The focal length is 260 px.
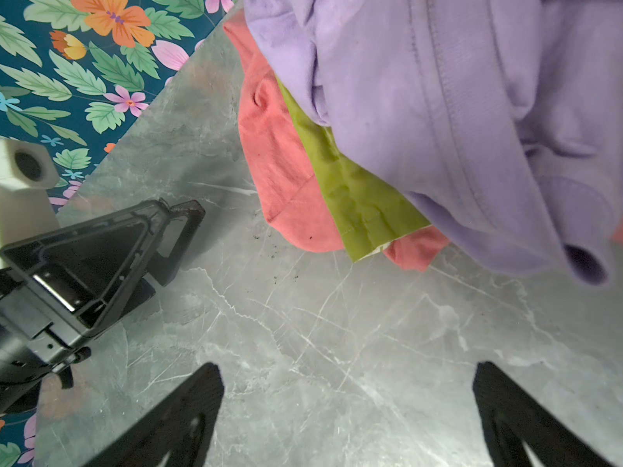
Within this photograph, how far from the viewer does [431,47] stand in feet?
0.277

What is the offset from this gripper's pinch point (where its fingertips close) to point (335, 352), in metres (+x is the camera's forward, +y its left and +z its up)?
(0.104, -0.007, -0.036)

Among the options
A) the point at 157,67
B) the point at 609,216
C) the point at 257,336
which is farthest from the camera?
the point at 157,67

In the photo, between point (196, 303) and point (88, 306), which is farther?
point (196, 303)

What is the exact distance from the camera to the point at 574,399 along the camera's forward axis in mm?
114

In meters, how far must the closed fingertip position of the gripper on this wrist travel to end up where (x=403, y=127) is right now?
0.093

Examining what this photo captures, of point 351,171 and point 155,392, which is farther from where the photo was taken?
point 155,392

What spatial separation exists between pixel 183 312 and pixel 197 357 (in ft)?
0.171

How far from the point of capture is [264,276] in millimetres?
252

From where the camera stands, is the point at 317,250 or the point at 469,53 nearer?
the point at 469,53

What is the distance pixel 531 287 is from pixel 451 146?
98 mm

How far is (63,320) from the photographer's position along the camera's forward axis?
0.176m

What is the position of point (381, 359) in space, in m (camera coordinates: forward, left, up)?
(0.176, -0.049, -0.080)

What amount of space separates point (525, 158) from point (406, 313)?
0.120 meters

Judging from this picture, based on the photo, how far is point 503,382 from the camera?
74 mm

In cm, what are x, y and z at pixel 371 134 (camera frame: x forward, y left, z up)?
(11.9, -2.9, 4.3)

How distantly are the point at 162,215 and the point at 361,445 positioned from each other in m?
0.198

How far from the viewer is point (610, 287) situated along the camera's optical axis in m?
0.108

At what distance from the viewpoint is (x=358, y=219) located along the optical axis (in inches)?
6.08

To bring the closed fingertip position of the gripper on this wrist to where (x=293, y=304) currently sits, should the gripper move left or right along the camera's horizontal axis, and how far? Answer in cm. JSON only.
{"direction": "left", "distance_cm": 2.5}

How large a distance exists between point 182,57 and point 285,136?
32.7 cm

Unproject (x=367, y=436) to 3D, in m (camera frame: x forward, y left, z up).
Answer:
(0.178, -0.039, -0.129)

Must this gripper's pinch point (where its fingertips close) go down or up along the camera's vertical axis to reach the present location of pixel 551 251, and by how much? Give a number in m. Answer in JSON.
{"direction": "up", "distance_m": 0.043}

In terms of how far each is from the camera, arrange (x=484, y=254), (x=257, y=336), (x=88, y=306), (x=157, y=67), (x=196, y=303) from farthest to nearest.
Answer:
(x=157, y=67) → (x=196, y=303) → (x=257, y=336) → (x=88, y=306) → (x=484, y=254)

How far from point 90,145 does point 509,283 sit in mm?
703

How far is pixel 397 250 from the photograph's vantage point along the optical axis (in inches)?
6.43

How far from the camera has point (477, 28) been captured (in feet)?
0.250
